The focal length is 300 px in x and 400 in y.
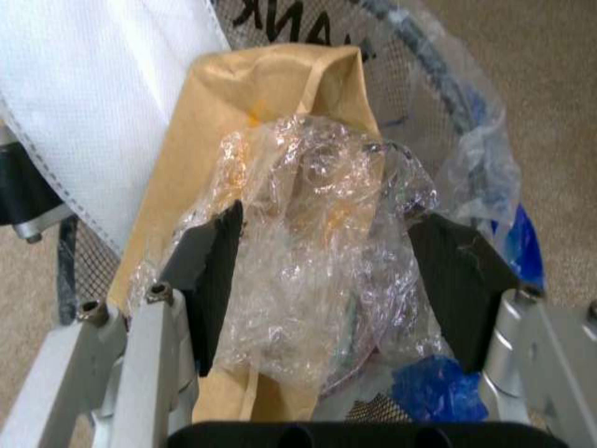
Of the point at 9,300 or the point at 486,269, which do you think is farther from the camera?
the point at 9,300

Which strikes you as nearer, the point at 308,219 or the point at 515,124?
the point at 308,219

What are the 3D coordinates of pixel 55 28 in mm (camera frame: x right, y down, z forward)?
(-122, -72, 150)

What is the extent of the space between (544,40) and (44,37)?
2.290 feet

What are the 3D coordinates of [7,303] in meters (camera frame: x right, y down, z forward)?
(-0.558, 0.116, 0.576)

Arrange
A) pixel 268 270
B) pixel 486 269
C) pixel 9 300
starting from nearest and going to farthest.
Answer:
pixel 486 269 < pixel 268 270 < pixel 9 300

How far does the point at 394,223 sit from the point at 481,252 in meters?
0.047

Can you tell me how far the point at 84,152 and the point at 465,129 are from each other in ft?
0.683

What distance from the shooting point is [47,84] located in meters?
0.150

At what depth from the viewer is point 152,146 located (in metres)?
0.183

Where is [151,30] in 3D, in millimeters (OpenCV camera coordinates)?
(-87, -84, 176)

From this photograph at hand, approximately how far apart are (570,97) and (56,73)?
65.6cm

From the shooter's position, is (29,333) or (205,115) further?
(29,333)

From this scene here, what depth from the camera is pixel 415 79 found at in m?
0.187

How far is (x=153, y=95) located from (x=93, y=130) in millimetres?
35

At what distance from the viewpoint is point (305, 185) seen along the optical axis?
0.147m

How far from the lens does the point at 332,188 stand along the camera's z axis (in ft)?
0.476

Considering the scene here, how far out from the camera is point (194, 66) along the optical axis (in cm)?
18.6

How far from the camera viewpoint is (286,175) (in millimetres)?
146

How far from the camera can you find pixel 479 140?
0.163 m

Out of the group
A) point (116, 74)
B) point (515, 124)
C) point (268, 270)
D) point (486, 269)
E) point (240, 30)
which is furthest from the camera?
point (515, 124)

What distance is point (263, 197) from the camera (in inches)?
5.72

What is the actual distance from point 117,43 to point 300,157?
11.4cm
